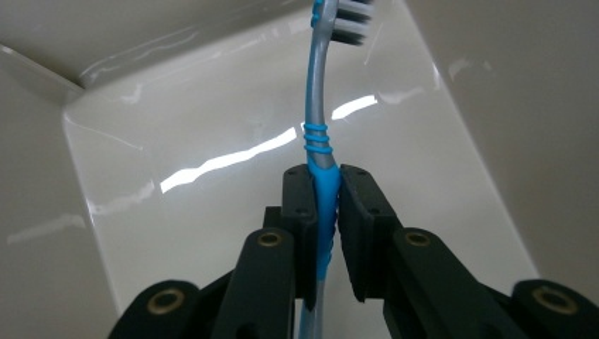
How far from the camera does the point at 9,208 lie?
11.1cm

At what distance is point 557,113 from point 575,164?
17mm

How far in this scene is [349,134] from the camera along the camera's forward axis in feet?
0.460

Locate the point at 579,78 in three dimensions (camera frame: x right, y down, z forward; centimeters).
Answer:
(8.0, -2.6, 8.6)

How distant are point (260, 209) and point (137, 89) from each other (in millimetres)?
83

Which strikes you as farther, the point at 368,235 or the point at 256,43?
the point at 256,43

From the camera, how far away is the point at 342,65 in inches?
5.72

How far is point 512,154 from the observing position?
0.120 metres

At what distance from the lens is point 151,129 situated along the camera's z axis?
142 millimetres

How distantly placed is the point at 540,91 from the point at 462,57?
0.035 meters

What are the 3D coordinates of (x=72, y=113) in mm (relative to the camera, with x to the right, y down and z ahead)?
(-108, -27, 144)

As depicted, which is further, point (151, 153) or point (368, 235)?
point (151, 153)

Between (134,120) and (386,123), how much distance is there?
0.384 ft

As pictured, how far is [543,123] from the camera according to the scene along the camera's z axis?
4.01 inches

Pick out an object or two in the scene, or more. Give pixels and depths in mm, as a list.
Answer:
- beige tub (212, 212): 136 mm

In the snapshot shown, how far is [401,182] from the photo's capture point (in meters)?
0.137

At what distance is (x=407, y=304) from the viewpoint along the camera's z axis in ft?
0.207
